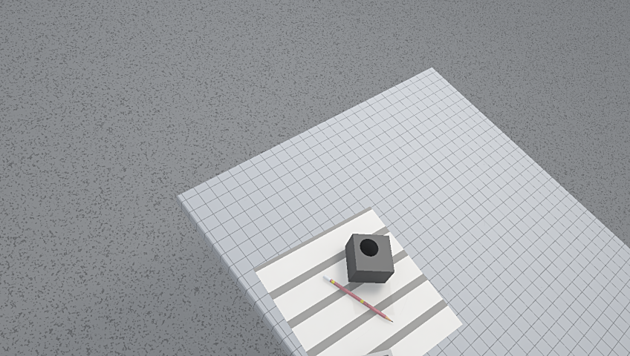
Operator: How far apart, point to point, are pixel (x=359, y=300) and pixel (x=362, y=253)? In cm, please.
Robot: 8
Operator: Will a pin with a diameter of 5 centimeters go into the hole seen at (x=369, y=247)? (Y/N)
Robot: N
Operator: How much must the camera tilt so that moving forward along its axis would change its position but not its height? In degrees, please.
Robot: 54
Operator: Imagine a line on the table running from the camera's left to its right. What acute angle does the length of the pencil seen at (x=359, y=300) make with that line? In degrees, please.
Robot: 31
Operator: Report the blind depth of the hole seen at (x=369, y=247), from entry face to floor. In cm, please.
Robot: 5
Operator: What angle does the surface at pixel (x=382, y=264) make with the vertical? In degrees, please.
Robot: 90
